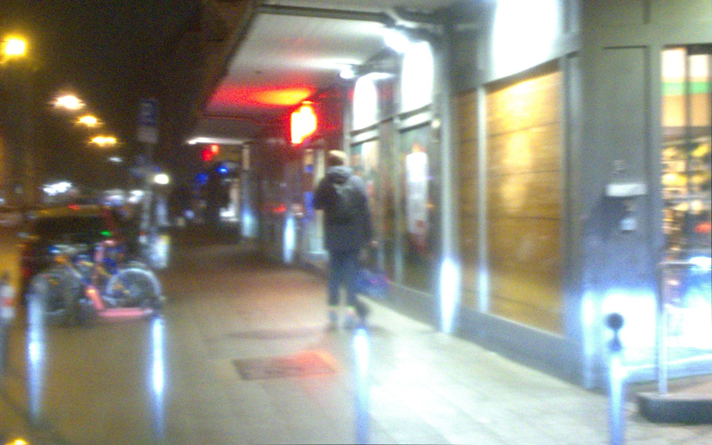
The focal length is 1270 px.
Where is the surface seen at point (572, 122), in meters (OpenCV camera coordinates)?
(1.63, -0.71, 9.46)

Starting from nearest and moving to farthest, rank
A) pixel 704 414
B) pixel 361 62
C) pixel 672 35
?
pixel 704 414 < pixel 672 35 < pixel 361 62

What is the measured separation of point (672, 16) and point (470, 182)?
4272 mm

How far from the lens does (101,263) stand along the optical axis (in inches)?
689

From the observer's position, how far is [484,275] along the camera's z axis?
39.9ft

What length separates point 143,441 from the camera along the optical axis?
328 inches

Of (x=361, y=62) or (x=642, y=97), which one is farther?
(x=361, y=62)

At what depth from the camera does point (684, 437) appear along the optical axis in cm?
785

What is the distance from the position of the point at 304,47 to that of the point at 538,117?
21.9ft

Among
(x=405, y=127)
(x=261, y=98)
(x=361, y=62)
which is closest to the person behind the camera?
(x=405, y=127)

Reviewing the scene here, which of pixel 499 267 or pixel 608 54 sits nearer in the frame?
pixel 608 54

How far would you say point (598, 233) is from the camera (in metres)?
9.10

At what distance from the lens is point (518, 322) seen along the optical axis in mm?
11176

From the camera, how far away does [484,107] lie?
40.4ft

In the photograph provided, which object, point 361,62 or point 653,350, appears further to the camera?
point 361,62

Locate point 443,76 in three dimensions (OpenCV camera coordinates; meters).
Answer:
(0.95, -1.48, 13.44)

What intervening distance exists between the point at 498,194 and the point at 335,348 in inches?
89.2

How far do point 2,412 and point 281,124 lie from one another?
65.0 ft

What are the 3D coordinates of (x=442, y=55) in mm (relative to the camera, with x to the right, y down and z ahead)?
(957, -1723, 13586)

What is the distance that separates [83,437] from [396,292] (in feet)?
19.5

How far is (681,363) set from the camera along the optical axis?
29.3ft

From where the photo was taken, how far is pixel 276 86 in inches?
878

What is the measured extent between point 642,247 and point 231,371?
4.16 m
